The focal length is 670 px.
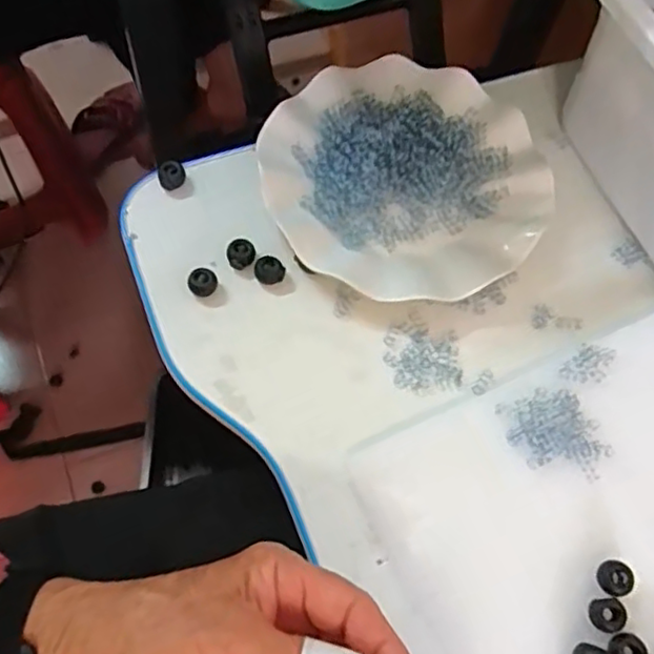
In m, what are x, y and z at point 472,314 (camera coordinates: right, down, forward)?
(0.092, -0.007, 0.428)

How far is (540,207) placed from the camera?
0.438m

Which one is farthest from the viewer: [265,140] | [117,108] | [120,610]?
[117,108]

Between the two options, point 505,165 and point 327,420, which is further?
point 505,165

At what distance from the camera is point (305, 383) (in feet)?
1.303

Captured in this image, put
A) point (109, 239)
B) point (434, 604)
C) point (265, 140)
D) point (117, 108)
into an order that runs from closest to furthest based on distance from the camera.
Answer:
point (434, 604) → point (265, 140) → point (109, 239) → point (117, 108)

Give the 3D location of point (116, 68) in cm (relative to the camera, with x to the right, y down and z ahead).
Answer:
(-42.0, -51.3, 132.8)

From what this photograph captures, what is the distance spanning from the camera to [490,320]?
16.85 inches

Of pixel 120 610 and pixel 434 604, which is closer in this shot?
pixel 120 610

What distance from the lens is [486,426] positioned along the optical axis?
38.7cm

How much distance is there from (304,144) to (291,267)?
0.088 metres

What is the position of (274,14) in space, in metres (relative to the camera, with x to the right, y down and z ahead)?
(-0.045, -0.269, 0.581)

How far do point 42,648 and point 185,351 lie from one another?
17.8 cm

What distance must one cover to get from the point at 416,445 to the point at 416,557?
6.2cm

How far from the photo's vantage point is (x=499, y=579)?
351 millimetres

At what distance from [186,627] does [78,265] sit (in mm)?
926

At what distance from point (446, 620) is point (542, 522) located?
0.074 meters

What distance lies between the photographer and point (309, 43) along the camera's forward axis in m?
0.614

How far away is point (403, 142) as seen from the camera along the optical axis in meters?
0.448

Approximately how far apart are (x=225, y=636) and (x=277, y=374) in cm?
17.2

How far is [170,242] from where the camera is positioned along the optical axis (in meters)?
0.426

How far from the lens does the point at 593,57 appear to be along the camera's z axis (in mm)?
445

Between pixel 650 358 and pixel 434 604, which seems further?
pixel 650 358
